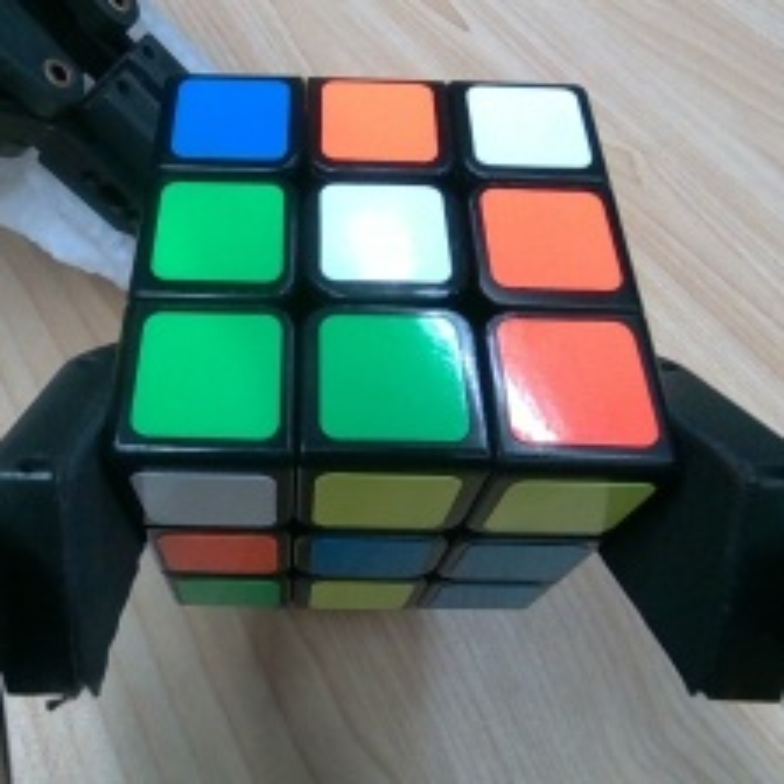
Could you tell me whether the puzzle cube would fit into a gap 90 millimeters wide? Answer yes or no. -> yes
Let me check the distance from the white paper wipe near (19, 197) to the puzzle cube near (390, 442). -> ~112 millimeters
